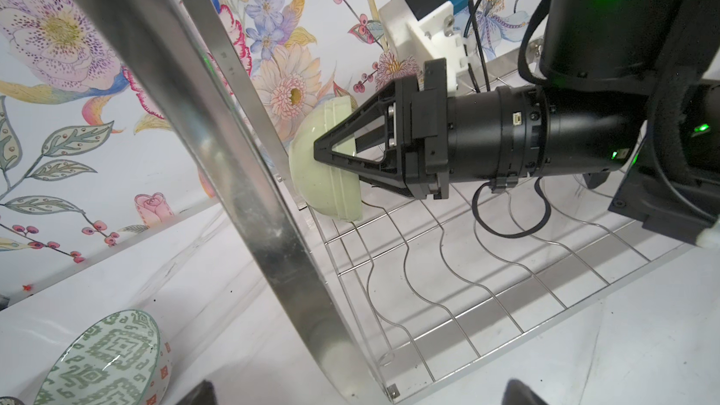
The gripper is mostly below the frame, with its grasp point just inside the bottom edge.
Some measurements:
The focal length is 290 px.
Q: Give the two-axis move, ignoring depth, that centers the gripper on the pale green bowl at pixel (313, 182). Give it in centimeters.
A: left by 4.0 centimetres; up by 0.6 centimetres
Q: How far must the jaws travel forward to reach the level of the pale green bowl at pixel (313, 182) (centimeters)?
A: 19.8 centimetres
